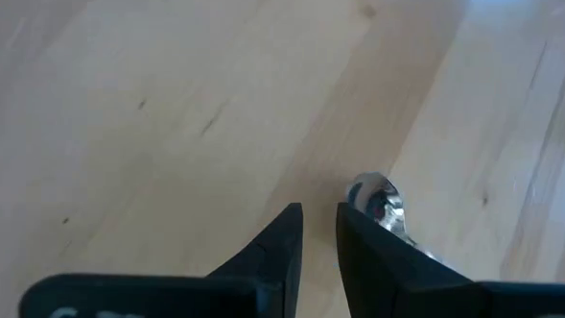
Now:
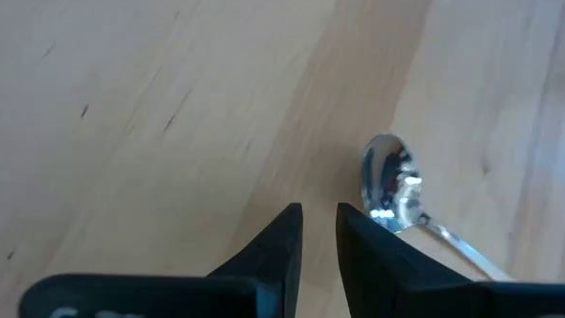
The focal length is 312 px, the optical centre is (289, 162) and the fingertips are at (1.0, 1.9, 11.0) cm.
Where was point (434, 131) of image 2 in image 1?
[434, 165]
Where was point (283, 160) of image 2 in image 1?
[295, 179]
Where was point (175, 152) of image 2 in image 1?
[207, 156]
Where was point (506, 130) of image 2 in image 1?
[505, 170]
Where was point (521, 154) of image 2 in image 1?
[518, 193]
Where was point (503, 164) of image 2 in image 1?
[500, 200]
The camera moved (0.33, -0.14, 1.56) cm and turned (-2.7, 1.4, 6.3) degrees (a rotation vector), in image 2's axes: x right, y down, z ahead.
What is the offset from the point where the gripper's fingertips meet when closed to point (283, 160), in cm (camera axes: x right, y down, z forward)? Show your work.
Match in image 1: (295, 179)
Lens distortion: small
With the camera's turn undone = (295, 179) rotated by (2.7, -1.4, -6.3) degrees = (288, 164)
Disparity in x = 288 - 283 = 5 px, too small to triangulate
Depth ~ 11.8 cm
Right of the camera = (x - centre x) * depth / focal length = (283 - 289) * 11.8 / 312 = -0.2 cm
Down from the camera = (y - centre y) * depth / focal length = (160 - 162) * 11.8 / 312 = -0.1 cm
From the fingertips = (right, down, depth) - fingertips = (-0.2, -0.1, 11.8) - (1.0, 1.9, 11.0) = (-1.2, -2.0, 0.8) cm
Between the fingers? maybe
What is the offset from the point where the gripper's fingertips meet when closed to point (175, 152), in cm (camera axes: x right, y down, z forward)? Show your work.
Match in image 1: (207, 156)
Lens distortion: small
With the camera's turn undone = (207, 156) rotated by (2.7, -1.4, -6.3) degrees = (198, 151)
Disparity in x = 198 - 175 = 23 px
Pixels from centre = 198 - 289 = -91 px
Depth = (focal length * move right - pixels from centre * move ahead) / disparity = (312 * 0.33 - (-91) * 1.56) / 23 = (102.96 - (-141.96)) / 23 = 244.92 / 23 = 10.6 cm
Right of the camera = (x - centre x) * depth / focal length = (175 - 289) * 10.6 / 312 = -3.9 cm
Down from the camera = (y - centre y) * depth / focal length = (152 - 162) * 10.6 / 312 = -0.3 cm
From the fingertips = (right, down, depth) - fingertips = (-3.9, -0.3, 10.6) - (1.0, 1.9, 11.0) = (-4.9, -2.2, -0.4) cm
Between the fingers? no
